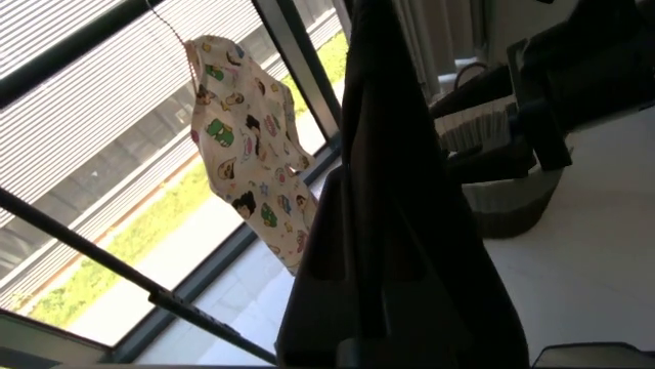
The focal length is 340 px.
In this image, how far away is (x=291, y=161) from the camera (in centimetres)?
82.9

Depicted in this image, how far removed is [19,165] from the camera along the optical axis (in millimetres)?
751

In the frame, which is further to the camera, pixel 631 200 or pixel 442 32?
pixel 442 32

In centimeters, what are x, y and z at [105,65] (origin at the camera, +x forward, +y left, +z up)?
(80.5, 53.1, 29.3)

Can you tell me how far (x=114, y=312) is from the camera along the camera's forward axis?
1.013 m

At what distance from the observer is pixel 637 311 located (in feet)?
3.104

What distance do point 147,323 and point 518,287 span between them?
1.201 metres

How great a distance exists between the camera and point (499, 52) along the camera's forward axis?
1814 mm

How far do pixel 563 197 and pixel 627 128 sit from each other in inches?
16.00

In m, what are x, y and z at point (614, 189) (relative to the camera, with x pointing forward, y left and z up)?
(1.174, -1.032, -0.012)

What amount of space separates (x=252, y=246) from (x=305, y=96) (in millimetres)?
777

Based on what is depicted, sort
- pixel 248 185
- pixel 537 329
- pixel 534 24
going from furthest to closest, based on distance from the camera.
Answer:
pixel 534 24 → pixel 537 329 → pixel 248 185

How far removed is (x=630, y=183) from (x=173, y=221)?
5.124 ft

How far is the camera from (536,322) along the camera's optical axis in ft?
3.316

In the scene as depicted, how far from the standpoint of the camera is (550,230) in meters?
1.171

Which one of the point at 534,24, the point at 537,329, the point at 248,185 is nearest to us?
the point at 248,185

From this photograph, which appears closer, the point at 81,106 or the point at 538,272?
the point at 81,106

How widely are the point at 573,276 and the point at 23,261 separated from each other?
156.5 cm

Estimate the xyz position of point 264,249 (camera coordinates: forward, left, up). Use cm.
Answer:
(116.7, 20.9, -22.4)

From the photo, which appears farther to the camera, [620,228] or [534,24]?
[534,24]

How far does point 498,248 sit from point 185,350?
1098 mm

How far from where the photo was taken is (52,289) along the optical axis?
2.902 ft

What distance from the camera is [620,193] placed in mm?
1157
